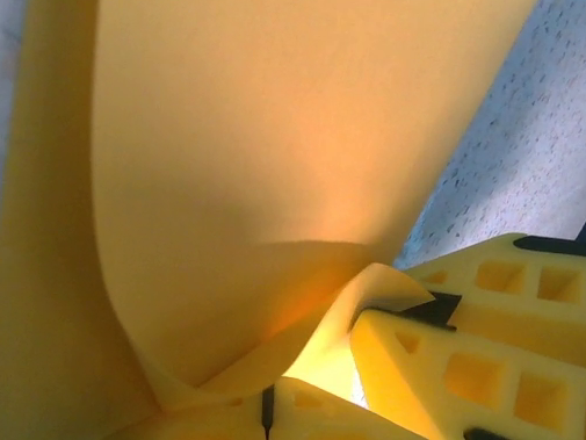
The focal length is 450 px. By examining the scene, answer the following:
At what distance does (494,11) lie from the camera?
0.320ft

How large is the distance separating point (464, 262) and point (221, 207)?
0.252 ft

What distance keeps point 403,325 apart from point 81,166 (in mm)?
79

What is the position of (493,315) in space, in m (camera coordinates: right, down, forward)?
(0.044, 0.021, 0.102)

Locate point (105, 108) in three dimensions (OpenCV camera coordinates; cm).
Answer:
(-1.8, -1.1, 4.3)

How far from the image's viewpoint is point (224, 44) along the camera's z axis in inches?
1.95

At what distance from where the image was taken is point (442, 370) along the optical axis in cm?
9.2

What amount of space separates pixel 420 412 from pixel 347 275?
0.103ft

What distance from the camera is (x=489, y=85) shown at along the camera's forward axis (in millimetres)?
115

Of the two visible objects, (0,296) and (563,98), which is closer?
(0,296)

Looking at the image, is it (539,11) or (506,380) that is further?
(539,11)

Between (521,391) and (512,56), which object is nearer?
(521,391)

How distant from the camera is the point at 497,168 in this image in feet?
0.514

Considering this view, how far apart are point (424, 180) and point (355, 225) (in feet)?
0.090

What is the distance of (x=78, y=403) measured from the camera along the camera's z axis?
56mm

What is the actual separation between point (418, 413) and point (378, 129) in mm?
55

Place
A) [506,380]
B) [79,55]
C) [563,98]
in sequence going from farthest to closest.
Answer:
[563,98] → [506,380] → [79,55]

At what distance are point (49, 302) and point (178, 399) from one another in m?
0.033

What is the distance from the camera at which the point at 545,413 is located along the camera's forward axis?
0.083 metres

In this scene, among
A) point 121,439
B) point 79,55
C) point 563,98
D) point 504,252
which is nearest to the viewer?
point 79,55

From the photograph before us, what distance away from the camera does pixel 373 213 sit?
0.319 ft

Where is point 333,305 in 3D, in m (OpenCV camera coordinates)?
(0.009, 0.019, 0.098)

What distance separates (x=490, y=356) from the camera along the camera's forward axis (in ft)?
0.302
